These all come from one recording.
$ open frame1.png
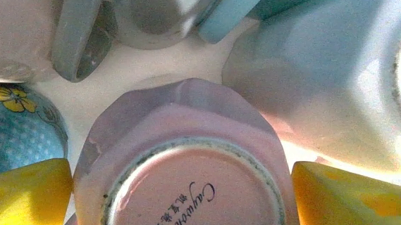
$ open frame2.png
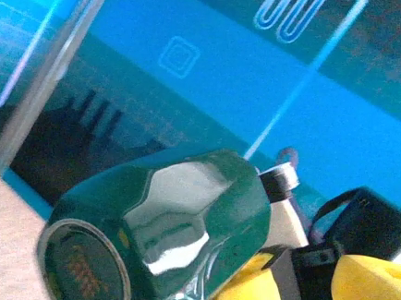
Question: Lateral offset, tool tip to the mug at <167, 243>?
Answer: 5 millimetres right

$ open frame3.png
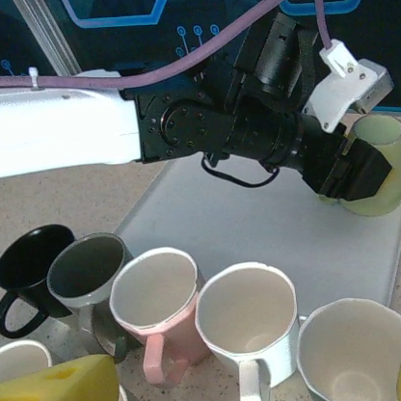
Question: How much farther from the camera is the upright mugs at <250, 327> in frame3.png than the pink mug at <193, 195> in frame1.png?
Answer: 307 millimetres

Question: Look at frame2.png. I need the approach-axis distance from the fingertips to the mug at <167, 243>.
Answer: 32 millimetres

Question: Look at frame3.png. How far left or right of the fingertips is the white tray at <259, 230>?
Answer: 8 millimetres right

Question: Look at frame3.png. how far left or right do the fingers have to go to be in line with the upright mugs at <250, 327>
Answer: 4 millimetres left

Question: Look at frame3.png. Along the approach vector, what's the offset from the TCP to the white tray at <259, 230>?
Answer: 380 millimetres

